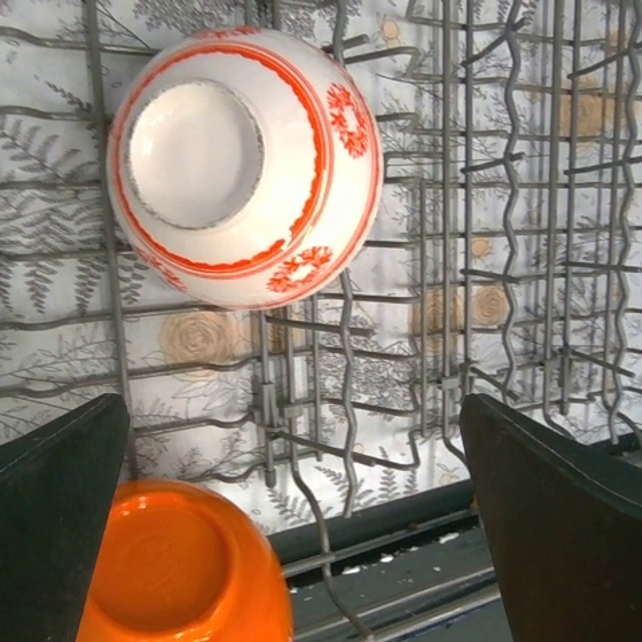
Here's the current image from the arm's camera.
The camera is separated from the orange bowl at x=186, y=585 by 194 mm.
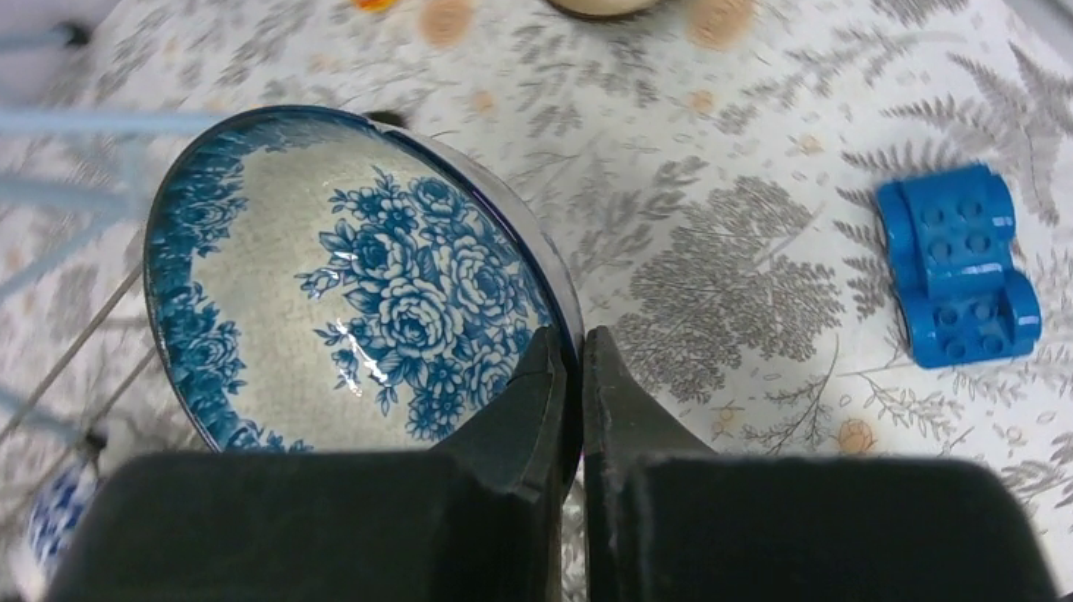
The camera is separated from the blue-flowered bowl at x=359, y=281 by 180 mm.
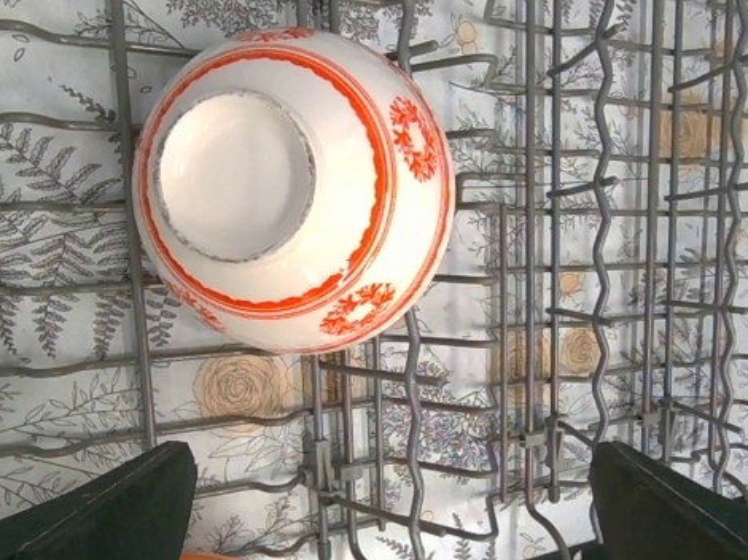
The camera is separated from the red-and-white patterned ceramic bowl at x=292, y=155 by 188 mm.
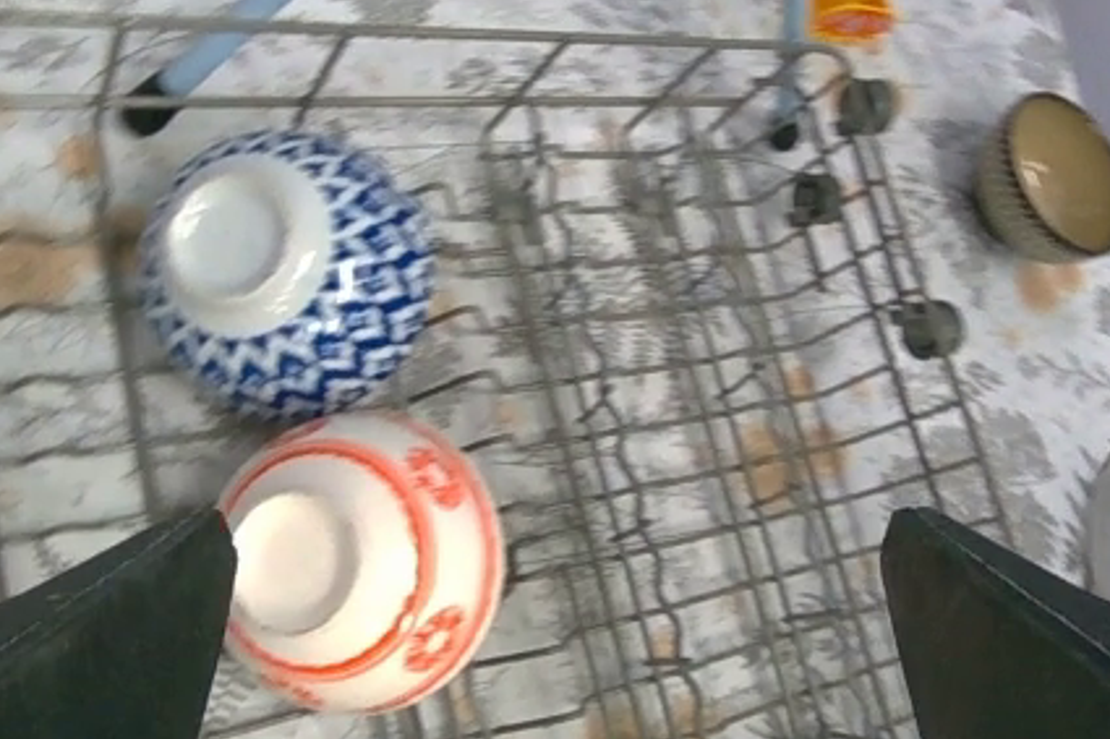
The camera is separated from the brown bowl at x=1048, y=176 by 720 mm.
